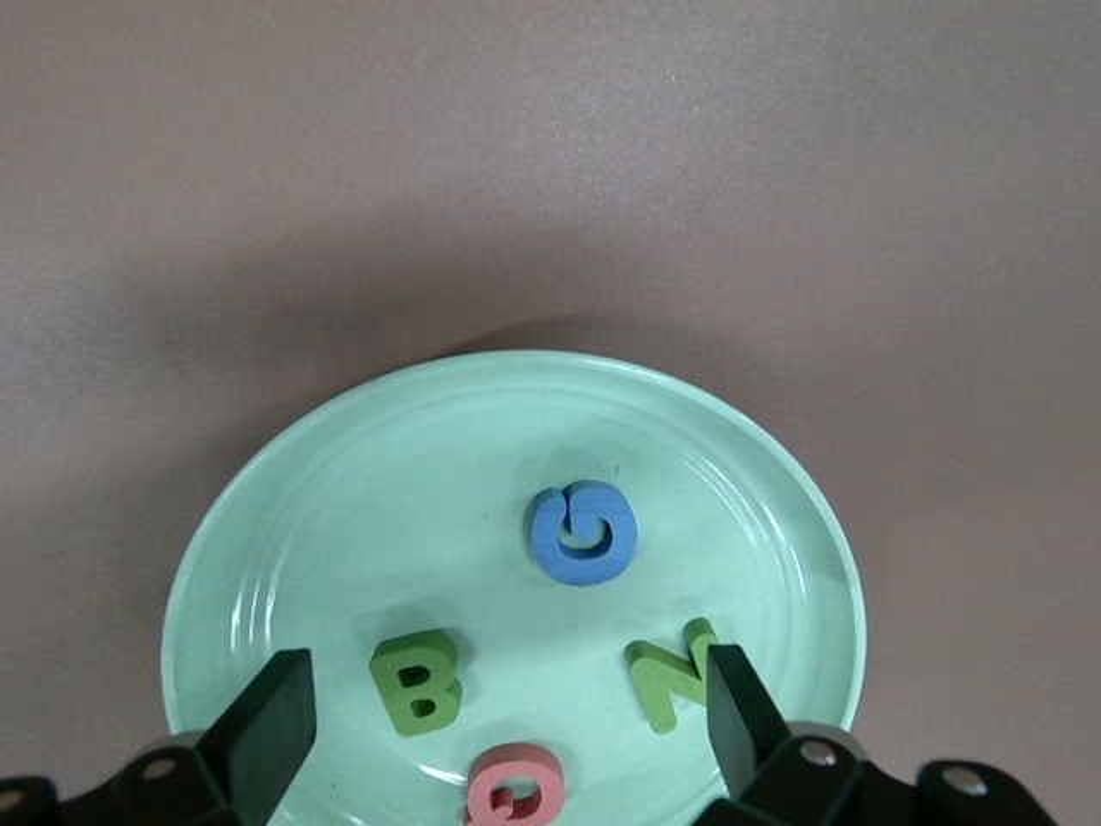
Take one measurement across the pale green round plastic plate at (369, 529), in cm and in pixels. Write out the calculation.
Actual size ≈ 18.4 cm
Edge pixels: (174, 588), (859, 588)
Apparent size = 859 − 174 = 685 px
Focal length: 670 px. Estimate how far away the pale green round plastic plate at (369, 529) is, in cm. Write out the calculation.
Distance from the camera = focal length × actual size / apparent size = 670 × 18.4 / 685 = 18.0 cm
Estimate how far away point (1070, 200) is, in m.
0.187
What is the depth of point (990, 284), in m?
0.192
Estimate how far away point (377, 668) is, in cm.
20.1
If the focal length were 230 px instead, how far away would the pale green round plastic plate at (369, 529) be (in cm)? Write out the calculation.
Distance from the camera = focal length × actual size / apparent size = 230 × 18.4 / 685 = 6.2 cm
